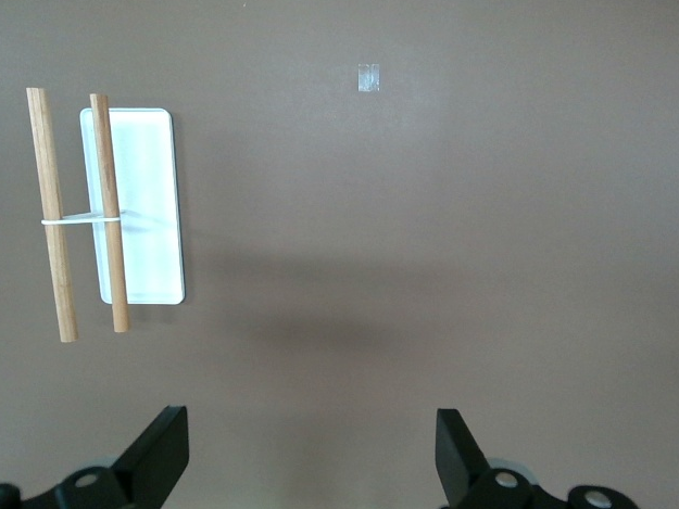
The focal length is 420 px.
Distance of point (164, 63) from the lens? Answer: I'd estimate 0.487 m.
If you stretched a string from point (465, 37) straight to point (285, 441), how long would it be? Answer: I get 0.561 m.
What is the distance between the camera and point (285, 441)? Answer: About 0.579 m from the camera.
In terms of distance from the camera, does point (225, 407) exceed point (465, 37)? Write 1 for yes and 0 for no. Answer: 1
